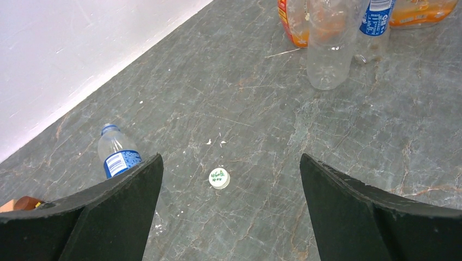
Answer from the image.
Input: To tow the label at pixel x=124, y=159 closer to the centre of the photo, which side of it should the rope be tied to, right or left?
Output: Right.
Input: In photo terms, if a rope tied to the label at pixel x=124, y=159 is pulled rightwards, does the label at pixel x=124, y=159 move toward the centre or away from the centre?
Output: Toward the centre.
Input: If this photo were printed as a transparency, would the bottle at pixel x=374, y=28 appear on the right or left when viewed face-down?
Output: Left.
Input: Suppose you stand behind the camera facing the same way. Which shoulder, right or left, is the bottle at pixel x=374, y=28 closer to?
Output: Right.
